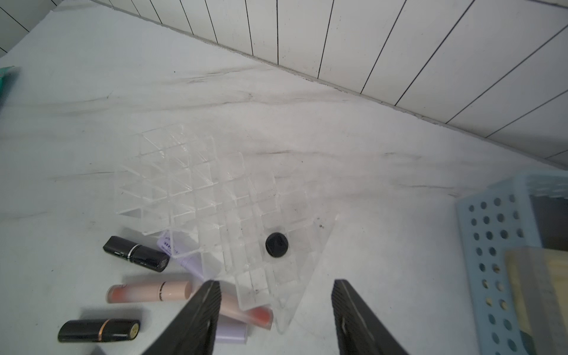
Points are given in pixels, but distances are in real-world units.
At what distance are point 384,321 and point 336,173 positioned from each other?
0.166 metres

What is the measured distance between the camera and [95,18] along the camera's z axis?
40.2 cm

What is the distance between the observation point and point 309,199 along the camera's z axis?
0.263 m

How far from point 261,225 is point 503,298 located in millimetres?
247

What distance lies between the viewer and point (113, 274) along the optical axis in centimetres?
24.9

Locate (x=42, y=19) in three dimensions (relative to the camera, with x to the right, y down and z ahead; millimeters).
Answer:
(-487, -307, 413)

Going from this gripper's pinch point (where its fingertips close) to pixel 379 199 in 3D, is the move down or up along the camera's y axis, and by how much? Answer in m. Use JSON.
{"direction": "up", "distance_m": 0.024}

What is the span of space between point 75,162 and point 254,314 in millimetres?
332

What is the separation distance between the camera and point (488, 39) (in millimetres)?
212

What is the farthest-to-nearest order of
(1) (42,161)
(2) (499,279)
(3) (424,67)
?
(1) (42,161) → (3) (424,67) → (2) (499,279)

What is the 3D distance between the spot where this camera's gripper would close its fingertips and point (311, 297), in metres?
0.160

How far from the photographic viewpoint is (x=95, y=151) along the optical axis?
11.95 inches

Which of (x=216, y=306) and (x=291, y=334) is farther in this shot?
(x=291, y=334)

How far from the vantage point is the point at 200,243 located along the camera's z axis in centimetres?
25.2

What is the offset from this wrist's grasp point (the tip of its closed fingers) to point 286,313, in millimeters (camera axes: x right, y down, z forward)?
(12, 92, 130)

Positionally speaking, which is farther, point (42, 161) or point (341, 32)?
point (42, 161)

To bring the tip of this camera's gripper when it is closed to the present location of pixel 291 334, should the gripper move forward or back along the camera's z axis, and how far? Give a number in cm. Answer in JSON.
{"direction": "forward", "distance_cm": 12.3}

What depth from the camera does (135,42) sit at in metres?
0.374

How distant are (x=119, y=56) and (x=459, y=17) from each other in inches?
20.05

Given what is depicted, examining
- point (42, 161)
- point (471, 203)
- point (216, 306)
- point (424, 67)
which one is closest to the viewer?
point (216, 306)

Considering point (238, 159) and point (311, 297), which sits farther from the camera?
point (238, 159)

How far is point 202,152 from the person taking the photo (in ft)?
0.960

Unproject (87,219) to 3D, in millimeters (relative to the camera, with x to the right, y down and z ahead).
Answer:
(-257, 54, 271)

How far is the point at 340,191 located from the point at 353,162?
4.5 cm

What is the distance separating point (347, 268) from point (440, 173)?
0.176 meters

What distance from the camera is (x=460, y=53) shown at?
0.764ft

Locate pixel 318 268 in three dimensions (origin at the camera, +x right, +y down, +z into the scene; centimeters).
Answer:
(5.1, 10.2, 23.7)
